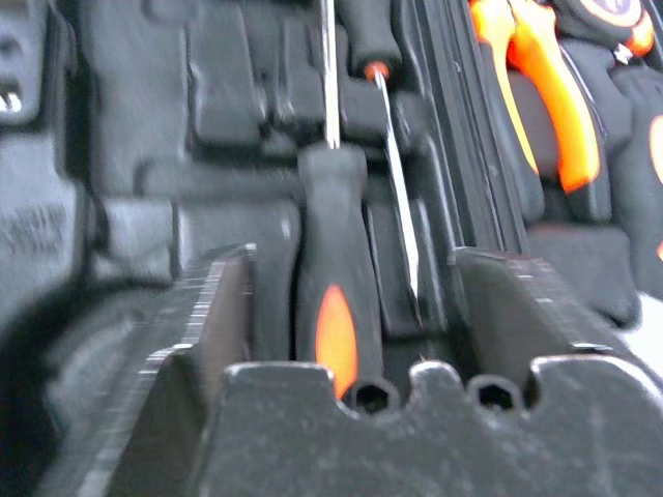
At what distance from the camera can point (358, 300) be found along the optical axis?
4.53 inches

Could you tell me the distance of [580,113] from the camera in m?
0.17

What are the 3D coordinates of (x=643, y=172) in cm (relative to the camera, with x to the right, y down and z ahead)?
(12.6, -3.0, 16.3)

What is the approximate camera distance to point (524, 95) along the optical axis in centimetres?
17.1

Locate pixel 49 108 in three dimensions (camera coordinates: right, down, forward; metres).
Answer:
(-0.073, -0.037, 0.107)

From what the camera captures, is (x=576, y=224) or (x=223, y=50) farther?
(x=576, y=224)

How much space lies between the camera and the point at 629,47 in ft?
0.63

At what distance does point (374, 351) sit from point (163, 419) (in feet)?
0.21

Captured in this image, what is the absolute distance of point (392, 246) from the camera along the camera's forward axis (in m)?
0.13

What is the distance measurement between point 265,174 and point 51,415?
88 millimetres

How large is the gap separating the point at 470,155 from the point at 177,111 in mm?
101

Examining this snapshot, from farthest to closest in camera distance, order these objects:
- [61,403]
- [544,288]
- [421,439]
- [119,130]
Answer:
[119,130], [61,403], [544,288], [421,439]

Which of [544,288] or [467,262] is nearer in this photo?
[544,288]

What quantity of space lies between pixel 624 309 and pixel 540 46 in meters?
0.11

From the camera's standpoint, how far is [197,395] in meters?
0.07

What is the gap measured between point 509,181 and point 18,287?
148 millimetres

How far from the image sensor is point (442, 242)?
0.447 ft

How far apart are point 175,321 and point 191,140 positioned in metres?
0.08

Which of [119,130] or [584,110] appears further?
[584,110]

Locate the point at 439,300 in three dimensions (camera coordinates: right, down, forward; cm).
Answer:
(3.6, 1.7, 13.2)

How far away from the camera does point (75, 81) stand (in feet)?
0.39

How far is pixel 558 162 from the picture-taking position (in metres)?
0.17

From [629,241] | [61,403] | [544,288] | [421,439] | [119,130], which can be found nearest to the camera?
[421,439]
